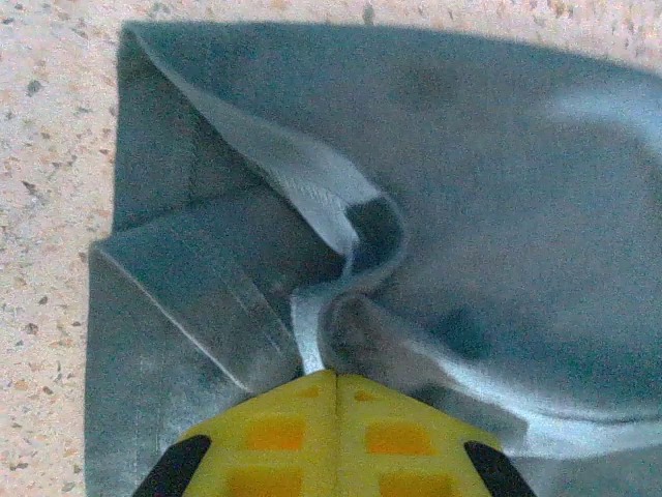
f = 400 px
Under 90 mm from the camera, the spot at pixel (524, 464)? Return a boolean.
False

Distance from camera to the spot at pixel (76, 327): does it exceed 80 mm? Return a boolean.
True

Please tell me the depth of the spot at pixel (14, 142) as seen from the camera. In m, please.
0.11

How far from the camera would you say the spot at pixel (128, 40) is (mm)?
109

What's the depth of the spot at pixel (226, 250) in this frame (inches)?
4

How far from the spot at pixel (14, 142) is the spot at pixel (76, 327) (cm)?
5

